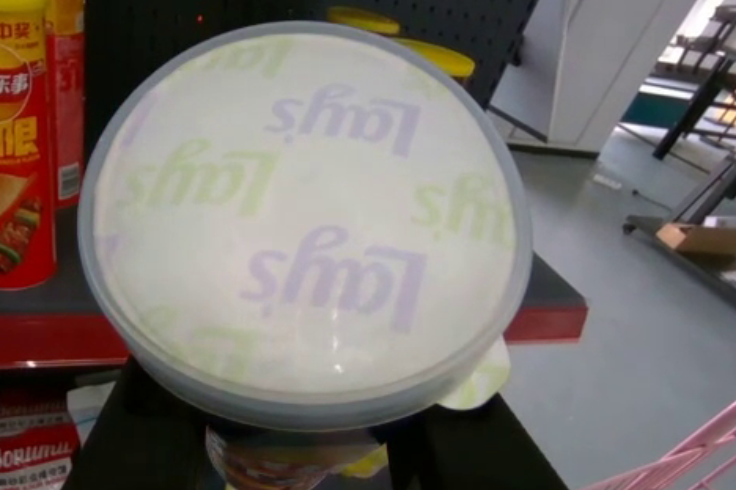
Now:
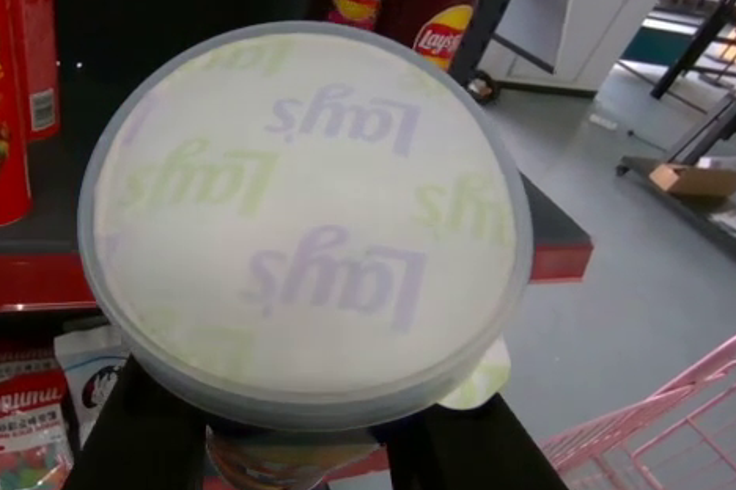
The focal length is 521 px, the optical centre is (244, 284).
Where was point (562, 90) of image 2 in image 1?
[564, 151]
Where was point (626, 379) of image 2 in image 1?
[645, 441]
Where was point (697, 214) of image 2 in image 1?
[708, 272]
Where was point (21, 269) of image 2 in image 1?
[45, 328]
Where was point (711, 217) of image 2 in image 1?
[722, 275]
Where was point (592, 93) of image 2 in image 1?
[594, 154]
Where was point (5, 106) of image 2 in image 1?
[39, 182]
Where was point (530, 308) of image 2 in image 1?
[542, 366]
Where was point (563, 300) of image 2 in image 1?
[575, 358]
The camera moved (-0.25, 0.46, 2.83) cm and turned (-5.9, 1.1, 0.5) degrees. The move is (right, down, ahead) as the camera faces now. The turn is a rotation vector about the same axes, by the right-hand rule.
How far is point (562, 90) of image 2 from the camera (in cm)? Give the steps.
Same point in image 1: (564, 151)
Lens distortion: small
Without the rotation = (564, 151) rotated by (5.9, -1.1, -0.5) degrees = (559, 91)
Shift in x = 559 - 562 = -3 px, too small to triangulate
Estimated depth ≈ 362.3 cm
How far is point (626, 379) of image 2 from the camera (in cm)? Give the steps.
Same point in image 1: (645, 441)
Lens distortion: small
Without the rotation = (645, 441) rotated by (5.9, -1.1, -0.5) degrees = (621, 379)
Shift in x = 621 - 626 = -5 px, too small to triangulate
Estimated depth ≈ 189.6 cm
